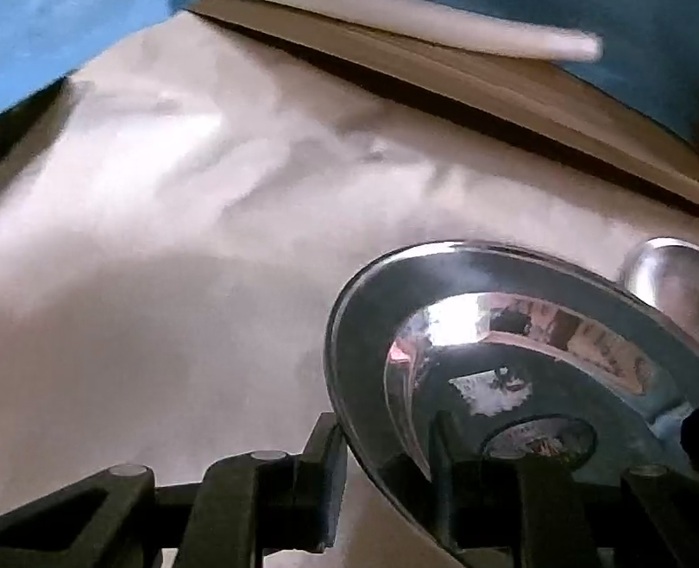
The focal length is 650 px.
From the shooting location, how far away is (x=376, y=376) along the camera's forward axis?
17.8 centimetres

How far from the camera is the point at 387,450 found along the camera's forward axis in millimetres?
153

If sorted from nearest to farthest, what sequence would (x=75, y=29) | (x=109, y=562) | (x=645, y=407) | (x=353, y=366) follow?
1. (x=109, y=562)
2. (x=353, y=366)
3. (x=645, y=407)
4. (x=75, y=29)

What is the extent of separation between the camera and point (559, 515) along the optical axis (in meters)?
0.082

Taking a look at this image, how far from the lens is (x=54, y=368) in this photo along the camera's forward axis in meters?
0.220

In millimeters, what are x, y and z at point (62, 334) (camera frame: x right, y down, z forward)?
(-109, 19, 228)

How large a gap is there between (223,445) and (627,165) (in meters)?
0.259

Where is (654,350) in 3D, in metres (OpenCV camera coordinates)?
(0.110, 0.025, 0.215)

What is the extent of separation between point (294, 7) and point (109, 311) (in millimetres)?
172

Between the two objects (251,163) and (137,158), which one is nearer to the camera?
(137,158)

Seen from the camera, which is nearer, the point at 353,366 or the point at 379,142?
the point at 353,366

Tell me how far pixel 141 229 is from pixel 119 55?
0.102 meters

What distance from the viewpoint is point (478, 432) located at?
19.4 cm

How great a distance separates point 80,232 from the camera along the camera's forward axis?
0.822 feet

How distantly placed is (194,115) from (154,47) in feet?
0.140

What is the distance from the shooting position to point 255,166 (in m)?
0.325

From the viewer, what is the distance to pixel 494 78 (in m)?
0.325

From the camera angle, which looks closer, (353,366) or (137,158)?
(353,366)

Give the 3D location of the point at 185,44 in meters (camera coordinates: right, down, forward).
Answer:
(-0.086, -0.123, 0.311)

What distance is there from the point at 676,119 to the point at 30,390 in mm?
377

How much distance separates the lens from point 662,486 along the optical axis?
88mm

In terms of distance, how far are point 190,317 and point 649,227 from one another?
29.1cm

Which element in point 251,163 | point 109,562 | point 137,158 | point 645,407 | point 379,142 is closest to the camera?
point 109,562
